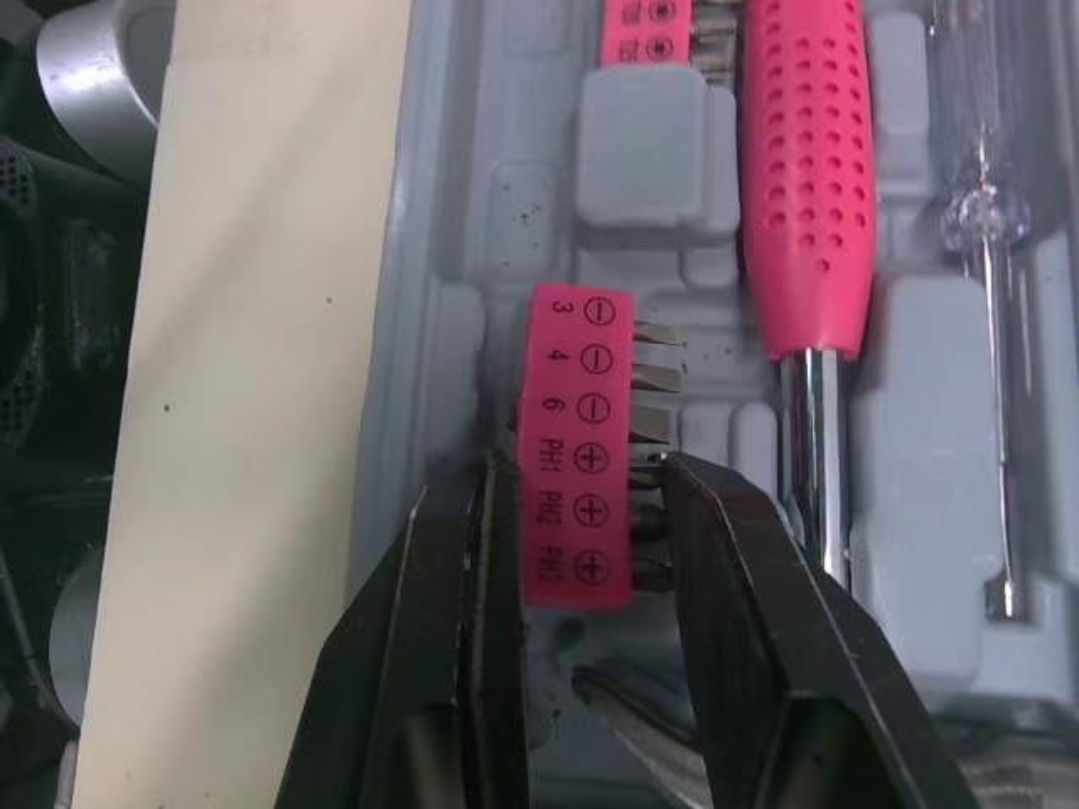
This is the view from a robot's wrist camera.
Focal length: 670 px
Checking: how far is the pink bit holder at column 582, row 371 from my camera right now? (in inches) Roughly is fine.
About 4in
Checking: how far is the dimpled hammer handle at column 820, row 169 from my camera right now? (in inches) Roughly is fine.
About 4in
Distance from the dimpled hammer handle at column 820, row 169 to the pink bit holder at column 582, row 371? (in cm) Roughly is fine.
About 5cm
